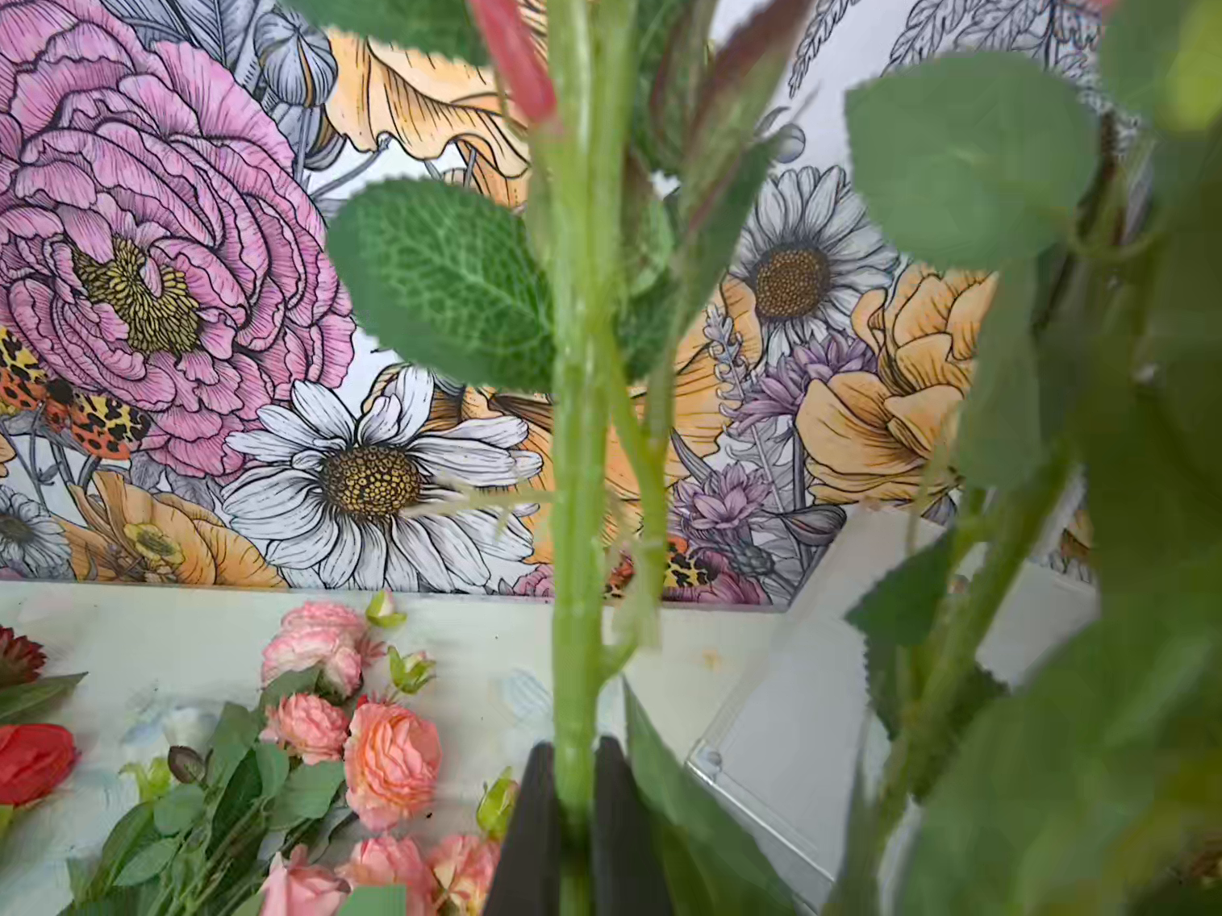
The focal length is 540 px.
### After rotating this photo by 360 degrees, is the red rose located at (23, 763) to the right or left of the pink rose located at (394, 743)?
Left

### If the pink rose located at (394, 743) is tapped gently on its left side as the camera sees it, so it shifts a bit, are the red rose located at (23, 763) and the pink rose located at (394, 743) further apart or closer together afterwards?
Further apart

